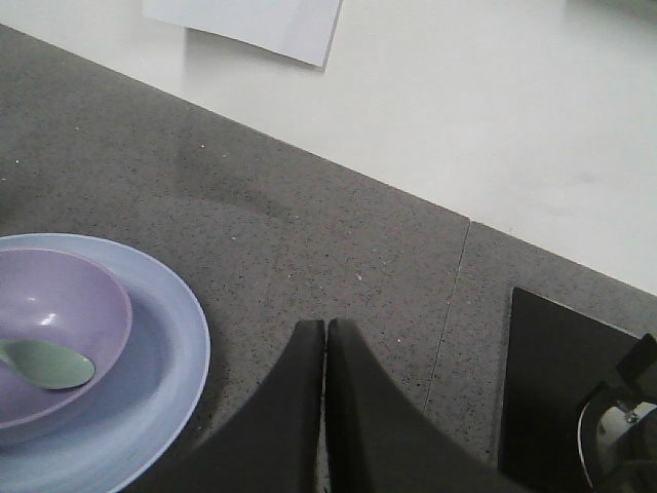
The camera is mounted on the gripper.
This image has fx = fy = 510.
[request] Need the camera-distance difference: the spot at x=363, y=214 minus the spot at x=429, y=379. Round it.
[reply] 17 cm.
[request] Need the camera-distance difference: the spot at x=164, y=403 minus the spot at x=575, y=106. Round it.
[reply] -19 cm.
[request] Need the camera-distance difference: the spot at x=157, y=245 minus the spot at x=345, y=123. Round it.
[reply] -17 cm.
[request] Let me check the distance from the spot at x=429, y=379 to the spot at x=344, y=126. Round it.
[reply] 34 cm.
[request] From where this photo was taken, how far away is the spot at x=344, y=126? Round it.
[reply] 64 cm.
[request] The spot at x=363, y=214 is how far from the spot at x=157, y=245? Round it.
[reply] 24 cm.
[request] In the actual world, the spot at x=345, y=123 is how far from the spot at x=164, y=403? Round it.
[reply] 41 cm.
